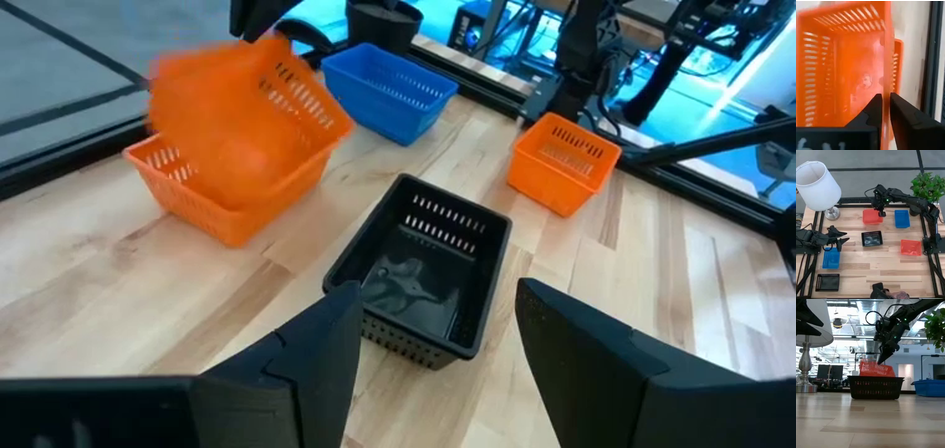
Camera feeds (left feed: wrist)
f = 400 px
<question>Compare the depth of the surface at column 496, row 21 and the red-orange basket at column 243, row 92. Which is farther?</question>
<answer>It would be the surface at column 496, row 21.</answer>
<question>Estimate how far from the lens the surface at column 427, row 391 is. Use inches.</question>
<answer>That's 11.6 in.</answer>
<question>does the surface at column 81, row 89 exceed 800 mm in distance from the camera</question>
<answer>Yes.</answer>
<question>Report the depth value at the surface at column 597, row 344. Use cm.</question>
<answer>Close to 6.9 cm.</answer>
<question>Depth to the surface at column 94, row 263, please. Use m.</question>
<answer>0.302 m.</answer>
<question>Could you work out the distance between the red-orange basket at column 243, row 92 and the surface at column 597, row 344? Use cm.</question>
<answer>Approximately 33.0 cm.</answer>
